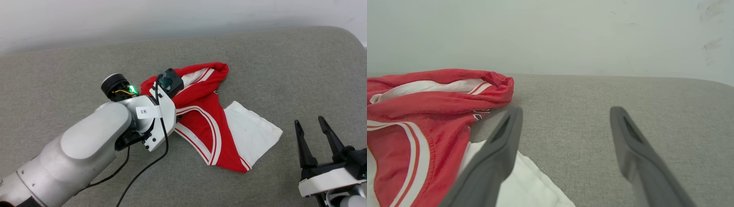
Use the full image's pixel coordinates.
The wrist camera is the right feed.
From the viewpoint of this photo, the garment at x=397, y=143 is 24.7 centimetres away.
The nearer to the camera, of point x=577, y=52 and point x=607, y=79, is point x=607, y=79.
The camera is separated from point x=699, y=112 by 32.8 centimetres.
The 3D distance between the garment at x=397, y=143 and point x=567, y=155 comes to 18.7 centimetres.
